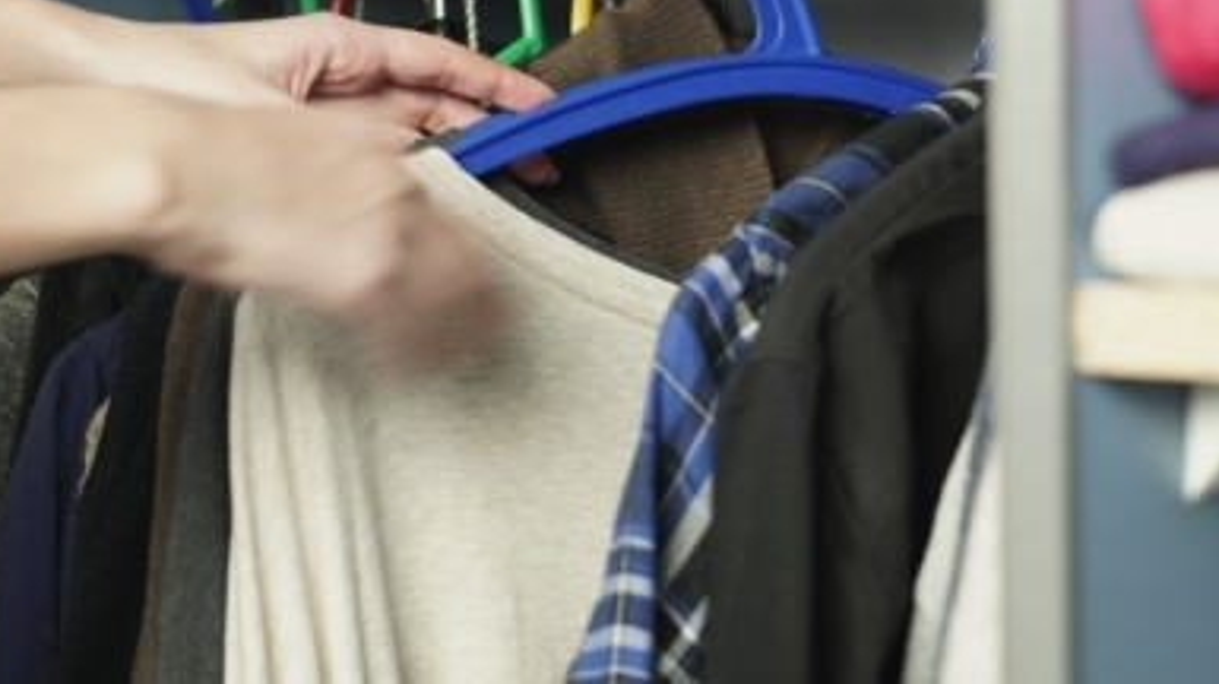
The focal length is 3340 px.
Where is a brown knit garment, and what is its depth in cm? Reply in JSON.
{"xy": [675, 150], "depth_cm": 174.8}
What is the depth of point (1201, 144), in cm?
126.8
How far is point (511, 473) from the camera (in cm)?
161.6
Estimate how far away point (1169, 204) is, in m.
1.262
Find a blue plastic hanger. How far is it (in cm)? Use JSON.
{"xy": [717, 80], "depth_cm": 169.9}
